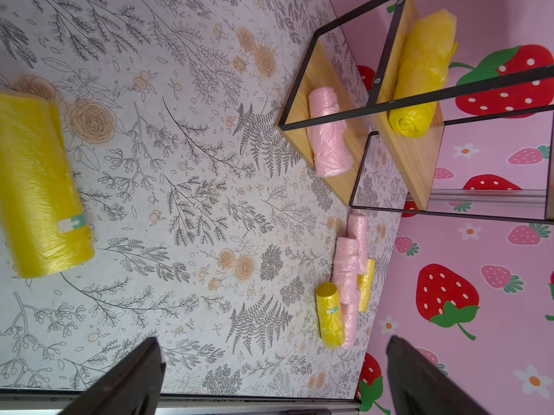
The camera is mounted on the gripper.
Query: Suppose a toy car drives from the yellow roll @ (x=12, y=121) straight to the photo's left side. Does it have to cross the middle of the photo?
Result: no
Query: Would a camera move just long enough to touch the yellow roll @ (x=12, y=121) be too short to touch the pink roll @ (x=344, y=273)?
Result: yes
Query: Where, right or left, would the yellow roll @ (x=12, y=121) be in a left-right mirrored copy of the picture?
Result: right
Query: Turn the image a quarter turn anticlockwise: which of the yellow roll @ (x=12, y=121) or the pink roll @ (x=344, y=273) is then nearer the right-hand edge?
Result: the pink roll
